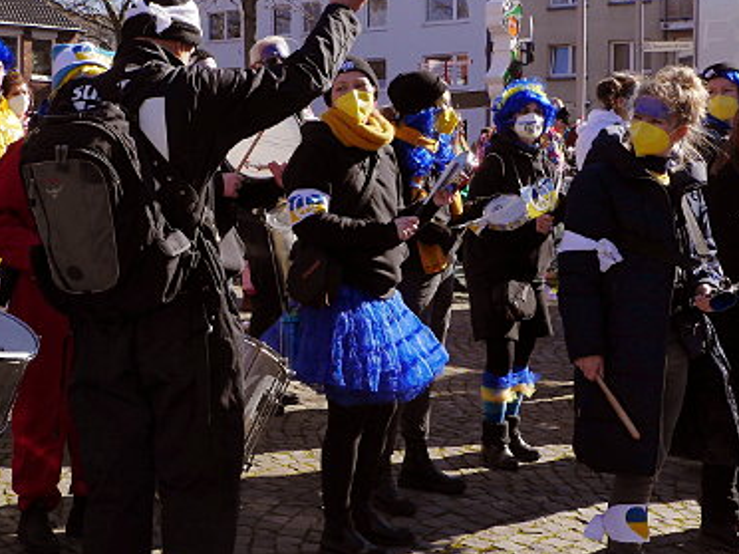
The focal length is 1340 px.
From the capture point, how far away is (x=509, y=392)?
7227 millimetres

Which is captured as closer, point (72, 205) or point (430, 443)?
point (72, 205)

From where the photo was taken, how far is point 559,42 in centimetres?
5707

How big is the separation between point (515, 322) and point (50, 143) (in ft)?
12.9

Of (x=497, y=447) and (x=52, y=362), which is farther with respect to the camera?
(x=497, y=447)

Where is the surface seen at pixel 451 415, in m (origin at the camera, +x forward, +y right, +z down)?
(8.45, 0.51, 0.87)

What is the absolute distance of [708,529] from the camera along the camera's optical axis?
600cm

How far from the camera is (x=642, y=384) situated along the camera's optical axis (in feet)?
16.2

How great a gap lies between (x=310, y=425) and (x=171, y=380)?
4.32m

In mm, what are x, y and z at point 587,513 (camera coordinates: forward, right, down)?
(6410, 1017, 1112)

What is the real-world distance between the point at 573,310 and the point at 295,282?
108cm

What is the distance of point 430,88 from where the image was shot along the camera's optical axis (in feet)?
19.7

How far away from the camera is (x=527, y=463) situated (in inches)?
290

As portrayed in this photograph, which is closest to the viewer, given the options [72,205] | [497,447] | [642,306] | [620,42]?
[72,205]

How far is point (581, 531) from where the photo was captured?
614 centimetres

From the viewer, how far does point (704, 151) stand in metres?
6.39

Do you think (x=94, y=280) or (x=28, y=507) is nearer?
(x=94, y=280)

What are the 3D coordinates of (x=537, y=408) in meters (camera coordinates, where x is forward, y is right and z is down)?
(8.92, 1.09, 0.86)

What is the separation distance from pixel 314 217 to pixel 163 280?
55.3 inches

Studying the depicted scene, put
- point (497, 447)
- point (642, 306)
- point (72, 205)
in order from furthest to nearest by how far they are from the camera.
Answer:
point (497, 447), point (642, 306), point (72, 205)

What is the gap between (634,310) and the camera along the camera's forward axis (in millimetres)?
4938

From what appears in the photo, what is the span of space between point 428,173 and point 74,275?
2649 mm

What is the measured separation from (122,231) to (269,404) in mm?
1397
